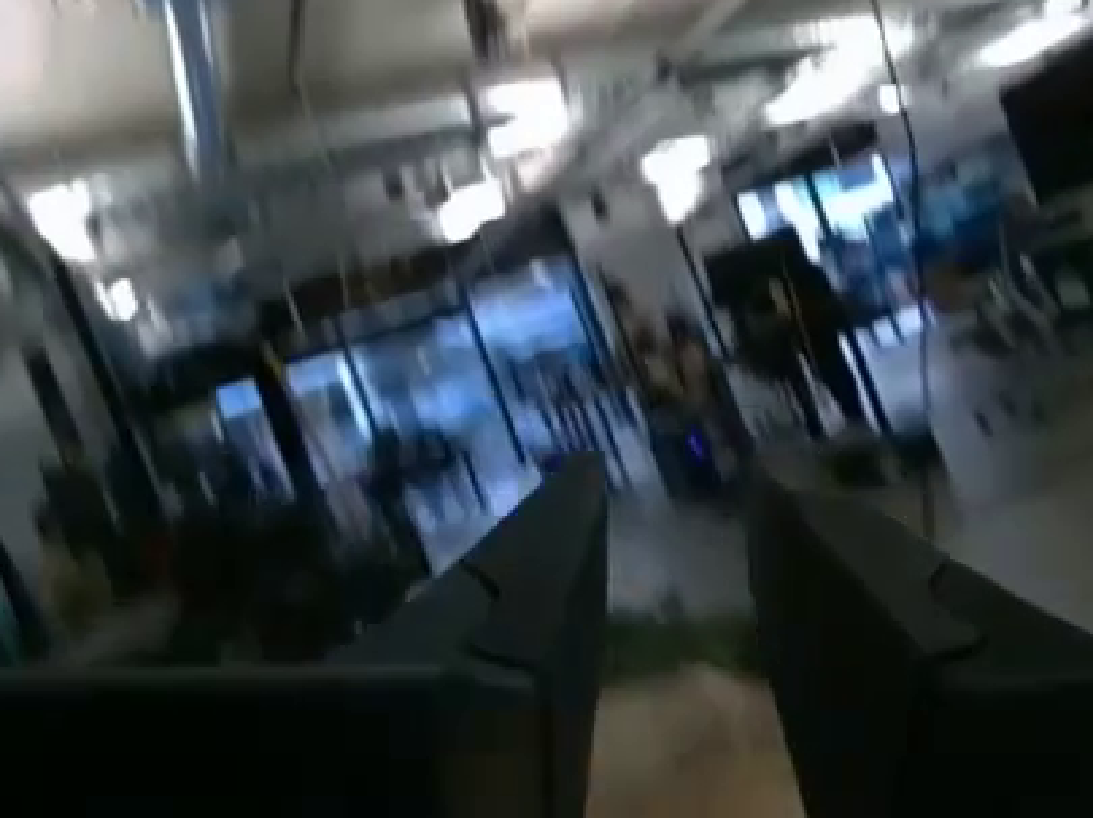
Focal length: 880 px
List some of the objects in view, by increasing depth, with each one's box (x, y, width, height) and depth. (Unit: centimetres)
- ceiling light: [24, 181, 73, 81]; 419.6 cm
- ceiling light: [974, 13, 116, 54]; 425.1 cm
- ceiling light: [483, 78, 89, 81]; 465.5 cm
- window: [815, 154, 78, 86]; 479.8 cm
- ceiling light: [764, 16, 151, 111]; 488.2 cm
- window: [737, 178, 86, 81]; 489.9 cm
- ceiling light: [656, 173, 48, 51]; 511.7 cm
- ceiling light: [640, 135, 72, 51]; 513.0 cm
- ceiling light: [437, 178, 70, 65]; 526.2 cm

